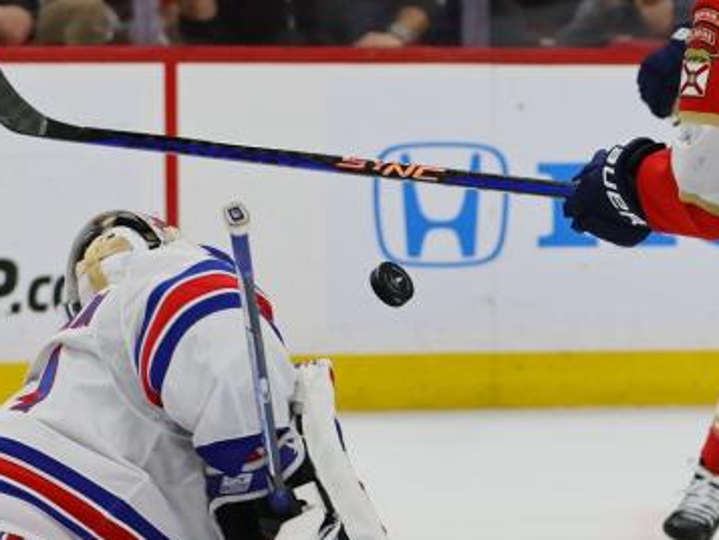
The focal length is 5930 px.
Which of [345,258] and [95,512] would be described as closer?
[95,512]

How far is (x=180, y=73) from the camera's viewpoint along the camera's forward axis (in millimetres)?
12797

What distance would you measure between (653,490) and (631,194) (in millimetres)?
4325

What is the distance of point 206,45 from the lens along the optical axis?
1302 centimetres

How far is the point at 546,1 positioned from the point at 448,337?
0.89m

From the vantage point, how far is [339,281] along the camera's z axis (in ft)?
42.5

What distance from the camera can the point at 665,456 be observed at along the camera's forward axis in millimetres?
11739

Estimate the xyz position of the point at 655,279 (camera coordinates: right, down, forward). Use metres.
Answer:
(0.66, 0.02, 13.22)

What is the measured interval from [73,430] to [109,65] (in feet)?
22.1

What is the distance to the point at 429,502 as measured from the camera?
1055cm

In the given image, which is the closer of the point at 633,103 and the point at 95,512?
the point at 95,512

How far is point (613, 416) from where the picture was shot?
42.4 feet

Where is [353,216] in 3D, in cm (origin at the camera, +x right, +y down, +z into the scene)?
(-1, -12, 1291)

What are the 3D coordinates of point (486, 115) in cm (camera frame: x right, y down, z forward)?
(28, -34, 1306)

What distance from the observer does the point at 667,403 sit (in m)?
13.2

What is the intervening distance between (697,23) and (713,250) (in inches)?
274

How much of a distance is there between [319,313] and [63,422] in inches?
273

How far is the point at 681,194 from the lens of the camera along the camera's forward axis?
6.38 m

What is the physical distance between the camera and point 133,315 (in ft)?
19.3

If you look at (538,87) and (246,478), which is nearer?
(246,478)

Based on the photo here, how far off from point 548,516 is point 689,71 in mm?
3973
